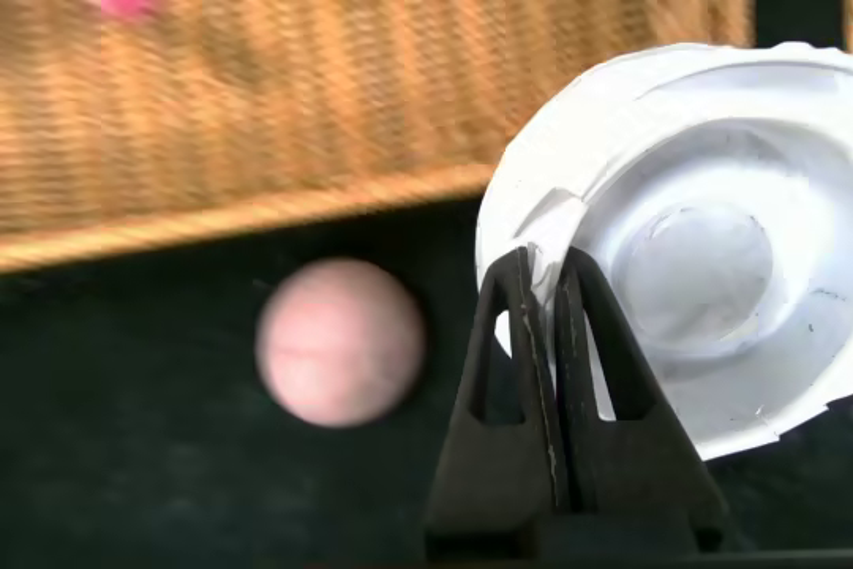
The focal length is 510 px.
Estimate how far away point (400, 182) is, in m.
0.22
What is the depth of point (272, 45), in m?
0.22
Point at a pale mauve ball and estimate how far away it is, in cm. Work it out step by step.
Location: (341, 329)
Endpoints: (258, 342), (424, 342)
Apparent span = 424 - 258 = 166 px
Physical span ≈ 6.7 cm
Distance = focal length · physical span / apparent span = 510 · 6.7 / 166 = 20.6 cm
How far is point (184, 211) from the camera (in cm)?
22.6
